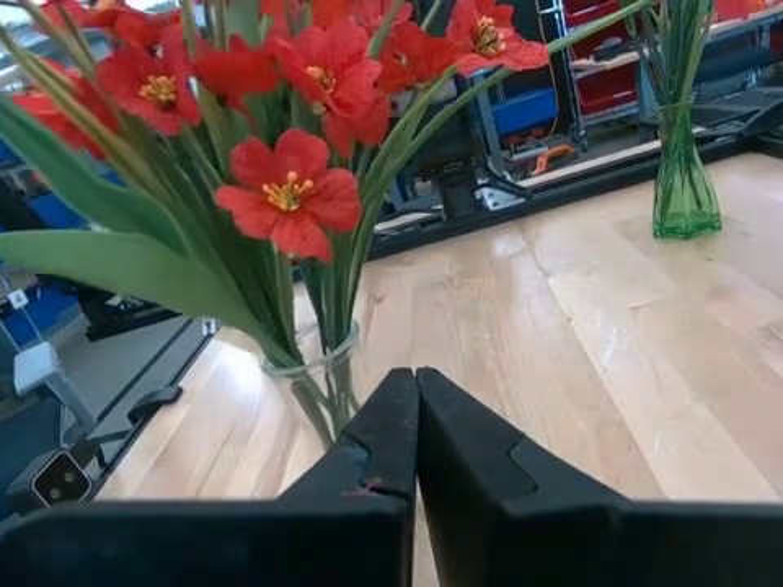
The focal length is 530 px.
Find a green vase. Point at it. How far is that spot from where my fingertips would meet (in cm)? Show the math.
Where the fingertips would meet: at (418, 386), depth: about 10.9 cm
Green vase: at (685, 211), depth: about 50.5 cm
Forward = object depth - fingertip depth = 50.5 - 10.9 = 39.6 cm
Right of the fingertips: about 29.7 cm
Down from the fingertips: about -10.1 cm
Straight-line distance = sqrt(forward^2 + right^2 + down^2) = sqrt(39.6^2 + 29.7^2 + (-10.1)^2) = 50.5 cm
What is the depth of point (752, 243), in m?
0.460
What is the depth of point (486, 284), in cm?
56.7
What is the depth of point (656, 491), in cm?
27.2
